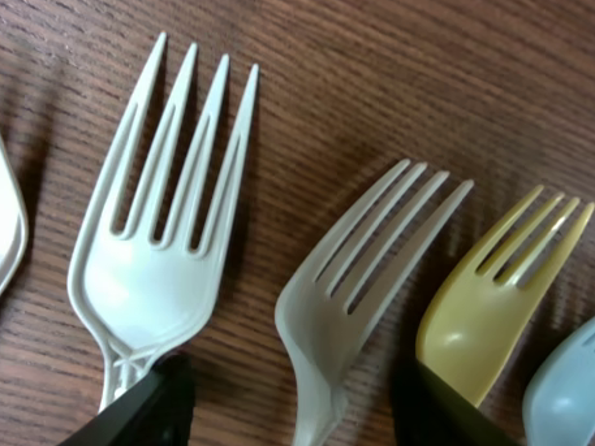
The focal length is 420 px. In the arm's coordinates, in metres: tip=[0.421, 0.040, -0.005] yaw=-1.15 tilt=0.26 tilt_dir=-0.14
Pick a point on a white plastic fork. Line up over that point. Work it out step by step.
White plastic fork: at (143, 281)
Spot straight below the gripper: (289, 360)
Offset right in the image ≈ -0.031 m
Offset up in the image ≈ 0.025 m
Image right, in the arm's axes = (cos(yaw), sin(yaw)) = (cos(-1.15), sin(-1.15)) = (0.408, -0.913)
Image up, in the arm's axes = (-sin(yaw), cos(yaw)) = (0.913, 0.408)
Move = offset right × image right + offset up × image up = -0.031 × (0.408, -0.913) + 0.025 × (0.913, 0.408) = (0.010, 0.039) m
Target = tip + move = (0.421, 0.040) + (0.010, 0.039) = (0.431, 0.079) m
Distance to move = √(0.010² + 0.039²) = 0.040 m
Already lined up (within 0.02 m)? 0.040 ≥ 0.02, so no
